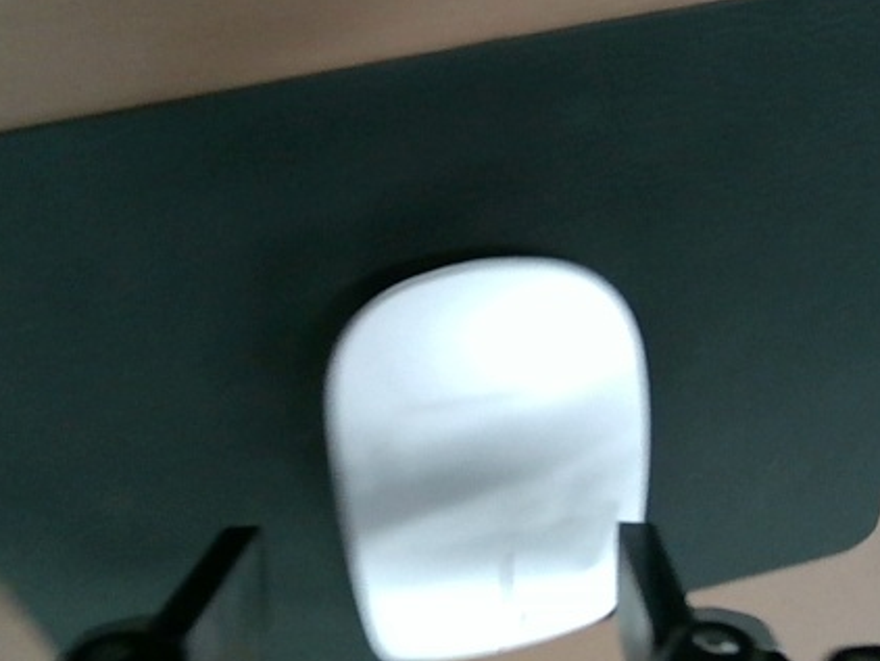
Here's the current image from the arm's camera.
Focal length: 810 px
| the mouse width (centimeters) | 6 |
